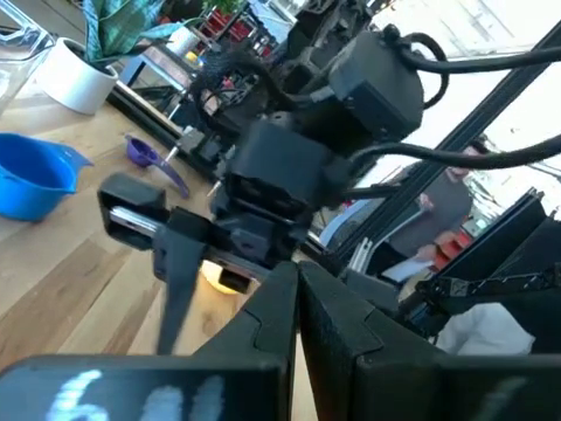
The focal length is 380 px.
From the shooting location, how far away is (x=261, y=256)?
0.737ft

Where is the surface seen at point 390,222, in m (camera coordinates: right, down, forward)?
(0.232, 0.026, 0.809)

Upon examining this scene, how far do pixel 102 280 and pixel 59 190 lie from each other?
0.293 ft

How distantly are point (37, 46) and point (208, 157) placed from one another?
0.391 m

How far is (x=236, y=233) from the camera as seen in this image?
22.0 cm

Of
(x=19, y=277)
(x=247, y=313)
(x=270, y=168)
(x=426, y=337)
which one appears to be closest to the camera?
(x=247, y=313)

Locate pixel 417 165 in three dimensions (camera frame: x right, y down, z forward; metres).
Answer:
(0.280, -0.092, 0.784)

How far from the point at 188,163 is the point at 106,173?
0.866 ft

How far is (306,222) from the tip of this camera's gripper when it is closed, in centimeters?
11.3

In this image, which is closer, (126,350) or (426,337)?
(126,350)

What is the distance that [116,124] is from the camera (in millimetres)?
652

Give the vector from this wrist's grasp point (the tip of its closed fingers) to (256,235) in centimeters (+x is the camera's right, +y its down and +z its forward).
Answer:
(-2.0, -0.6, 10.9)

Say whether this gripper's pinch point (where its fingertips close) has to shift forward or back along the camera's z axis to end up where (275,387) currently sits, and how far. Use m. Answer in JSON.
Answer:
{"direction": "back", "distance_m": 0.074}

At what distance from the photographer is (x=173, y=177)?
614mm

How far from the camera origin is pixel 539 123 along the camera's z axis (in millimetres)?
3718

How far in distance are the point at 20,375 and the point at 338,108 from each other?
0.705 ft

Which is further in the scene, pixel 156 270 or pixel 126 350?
pixel 126 350

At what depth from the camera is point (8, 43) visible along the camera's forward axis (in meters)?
0.418

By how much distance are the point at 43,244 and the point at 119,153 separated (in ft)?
0.924

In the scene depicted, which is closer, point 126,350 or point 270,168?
point 270,168

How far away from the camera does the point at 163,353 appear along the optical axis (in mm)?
190

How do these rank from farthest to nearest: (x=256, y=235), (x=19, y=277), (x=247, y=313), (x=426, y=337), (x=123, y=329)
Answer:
(x=426, y=337), (x=123, y=329), (x=19, y=277), (x=256, y=235), (x=247, y=313)

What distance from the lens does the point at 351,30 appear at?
1.339ft

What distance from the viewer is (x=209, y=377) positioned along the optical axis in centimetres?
3.4

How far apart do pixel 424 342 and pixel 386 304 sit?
0.152m

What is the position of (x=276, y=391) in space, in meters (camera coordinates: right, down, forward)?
(0.000, 0.017, 0.035)

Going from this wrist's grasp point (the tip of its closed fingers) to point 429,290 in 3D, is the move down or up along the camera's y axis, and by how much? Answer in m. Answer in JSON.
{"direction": "down", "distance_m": 0.169}
